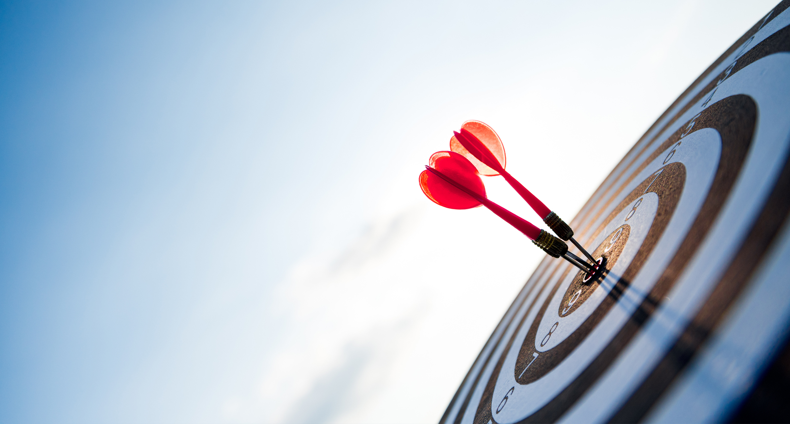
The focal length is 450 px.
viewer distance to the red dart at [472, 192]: 23.3 centimeters
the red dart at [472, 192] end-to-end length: 10.6 centimeters
